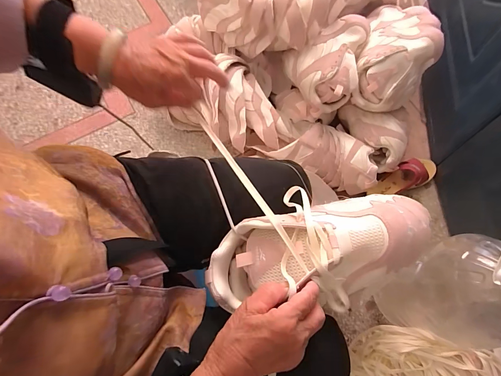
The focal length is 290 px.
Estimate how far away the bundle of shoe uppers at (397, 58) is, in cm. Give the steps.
Endpoints: (389, 5), (389, 112)
Real size ≈ 26.4 cm
Size in the image = 112 − 5 = 107 px
Distance = focal length × real size ÷ size in the image = 290 × 26.4 ÷ 107 = 71.6 cm
